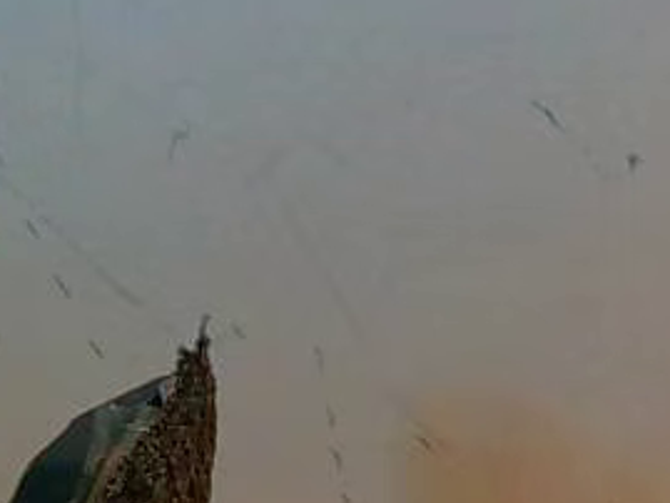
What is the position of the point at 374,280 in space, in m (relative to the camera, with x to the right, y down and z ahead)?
(0.006, 0.004, 0.154)

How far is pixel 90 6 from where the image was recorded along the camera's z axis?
149 millimetres

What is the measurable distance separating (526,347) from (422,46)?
1.86 inches

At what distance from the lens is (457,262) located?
14.8 cm

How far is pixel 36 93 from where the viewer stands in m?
0.157

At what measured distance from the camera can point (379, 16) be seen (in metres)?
0.138

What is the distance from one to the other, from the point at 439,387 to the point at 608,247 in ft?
0.116

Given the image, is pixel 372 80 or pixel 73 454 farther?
pixel 372 80

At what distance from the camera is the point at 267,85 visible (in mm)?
146

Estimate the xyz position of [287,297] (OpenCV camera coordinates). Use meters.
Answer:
(-0.007, 0.007, 0.160)

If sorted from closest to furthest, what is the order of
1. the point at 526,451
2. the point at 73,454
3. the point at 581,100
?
the point at 73,454, the point at 581,100, the point at 526,451

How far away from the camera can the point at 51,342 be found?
177 millimetres

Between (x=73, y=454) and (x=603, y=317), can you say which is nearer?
(x=73, y=454)

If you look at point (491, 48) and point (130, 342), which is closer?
point (491, 48)

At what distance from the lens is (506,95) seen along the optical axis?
13.7 cm

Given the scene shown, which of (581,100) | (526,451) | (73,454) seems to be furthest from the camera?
(526,451)

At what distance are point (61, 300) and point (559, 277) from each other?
0.273 feet

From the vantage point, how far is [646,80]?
0.428ft

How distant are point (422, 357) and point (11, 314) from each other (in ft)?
0.235

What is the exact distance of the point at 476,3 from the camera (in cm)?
13.3

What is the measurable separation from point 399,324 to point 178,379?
0.061 m

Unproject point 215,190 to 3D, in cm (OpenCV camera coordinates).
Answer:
(-1.8, -0.9, 15.6)

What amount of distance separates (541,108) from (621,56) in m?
0.013
